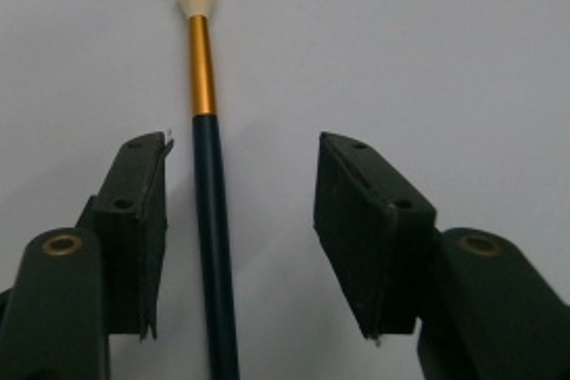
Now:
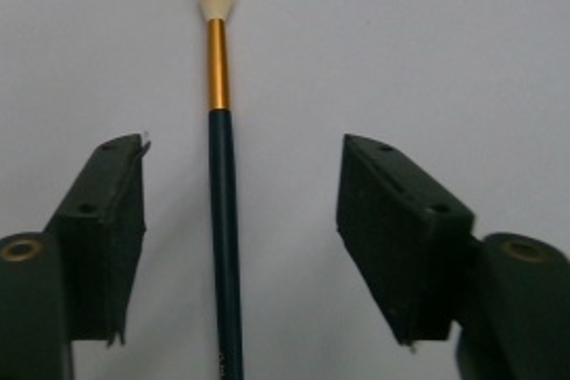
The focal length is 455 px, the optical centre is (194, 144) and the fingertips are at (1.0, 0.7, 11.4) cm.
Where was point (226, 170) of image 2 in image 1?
[214, 174]
